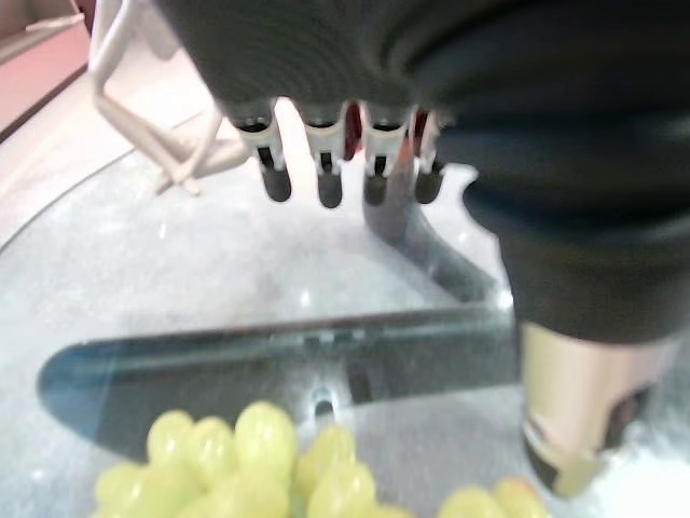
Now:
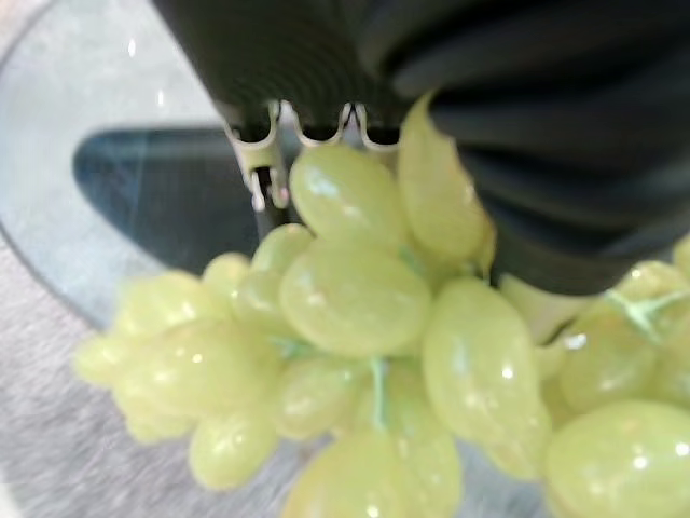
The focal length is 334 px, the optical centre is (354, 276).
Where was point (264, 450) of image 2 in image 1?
out of view
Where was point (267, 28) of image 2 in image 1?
on the gripper
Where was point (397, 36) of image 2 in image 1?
on the gripper
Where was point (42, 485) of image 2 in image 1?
out of view
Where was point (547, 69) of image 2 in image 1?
on the gripper
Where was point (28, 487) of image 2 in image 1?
out of view
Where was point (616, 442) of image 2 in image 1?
out of view
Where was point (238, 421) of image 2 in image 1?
out of view
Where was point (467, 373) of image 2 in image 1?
out of view
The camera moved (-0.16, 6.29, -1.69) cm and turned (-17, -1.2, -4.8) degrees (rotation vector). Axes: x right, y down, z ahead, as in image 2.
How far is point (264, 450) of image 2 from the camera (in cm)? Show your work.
Match in image 1: out of view, so can't triangulate
Estimated depth ≈ 9.9 cm
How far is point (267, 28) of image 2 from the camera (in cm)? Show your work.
Match in image 1: it moves with the camera, so can't triangulate
Estimated depth ≈ 6.0 cm
